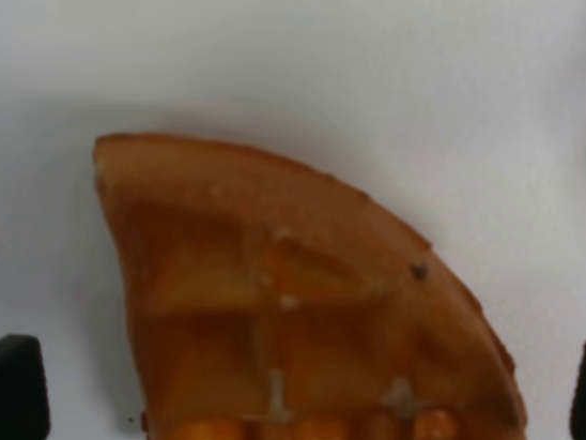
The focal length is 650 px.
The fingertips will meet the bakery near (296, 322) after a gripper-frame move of 3 millimeters to the left, 16 millimeters up and 6 millimeters back.
